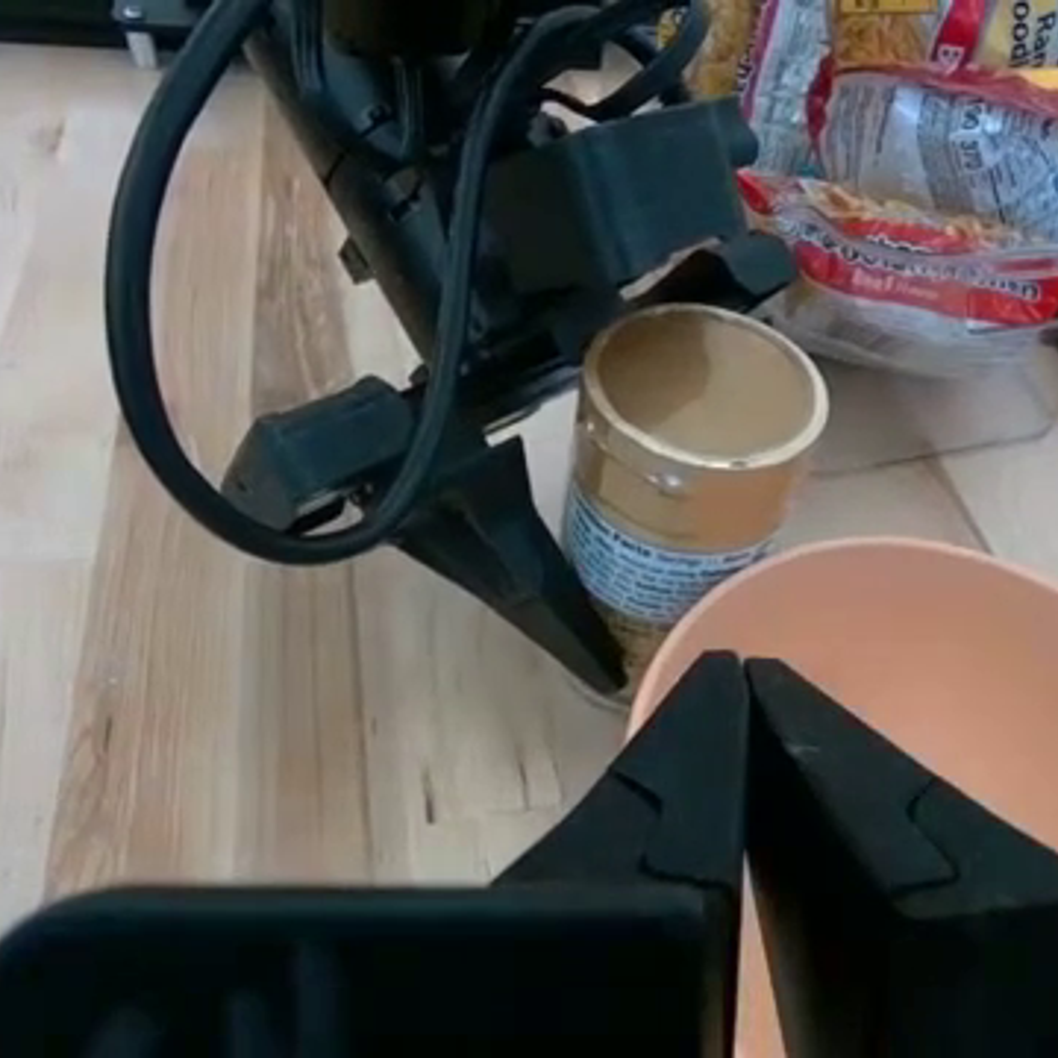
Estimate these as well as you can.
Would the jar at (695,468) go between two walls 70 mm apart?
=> Yep.
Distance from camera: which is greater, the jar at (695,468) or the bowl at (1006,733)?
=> The bowl.
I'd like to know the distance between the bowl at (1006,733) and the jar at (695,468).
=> 12.4 cm.
